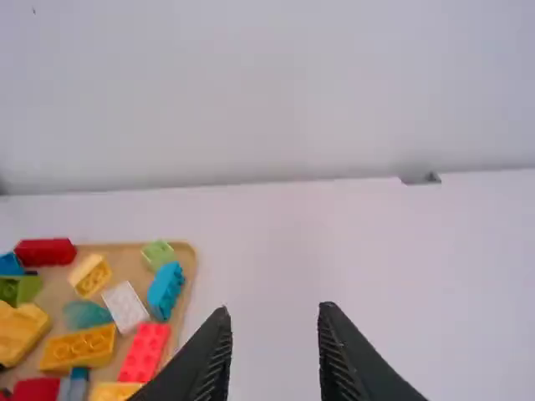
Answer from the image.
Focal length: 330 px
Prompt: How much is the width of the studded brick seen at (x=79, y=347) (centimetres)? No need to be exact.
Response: 3 cm

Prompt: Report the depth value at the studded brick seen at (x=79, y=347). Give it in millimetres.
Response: 310 mm

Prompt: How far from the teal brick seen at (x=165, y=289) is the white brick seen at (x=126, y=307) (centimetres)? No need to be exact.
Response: 5 cm

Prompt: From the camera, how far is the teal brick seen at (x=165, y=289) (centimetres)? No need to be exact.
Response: 35 cm

